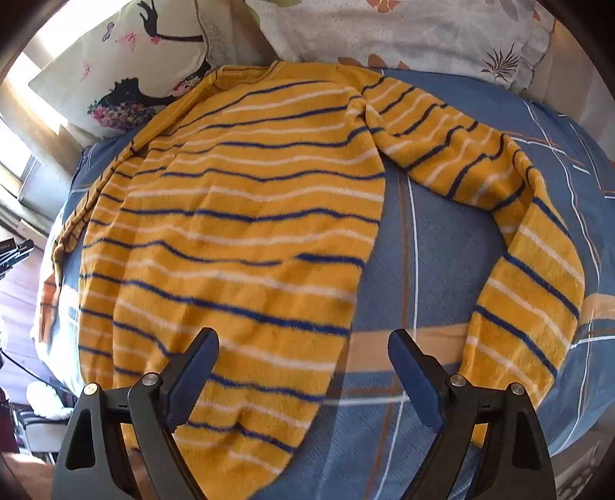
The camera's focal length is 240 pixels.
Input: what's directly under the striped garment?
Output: the blue bedcover
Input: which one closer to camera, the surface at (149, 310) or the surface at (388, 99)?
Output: surface at (149, 310)
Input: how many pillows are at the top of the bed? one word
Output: Two
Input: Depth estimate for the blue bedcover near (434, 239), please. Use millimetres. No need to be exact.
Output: 145
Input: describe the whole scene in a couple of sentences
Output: A long-sleeved yellow top with navy and white stripes is spread out on a bed with a blue striped cover. Light patterned pillows sit at the head of the bed, and two dark gripper fingers reach in from the bottom of the frame.
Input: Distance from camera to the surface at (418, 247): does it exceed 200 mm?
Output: no
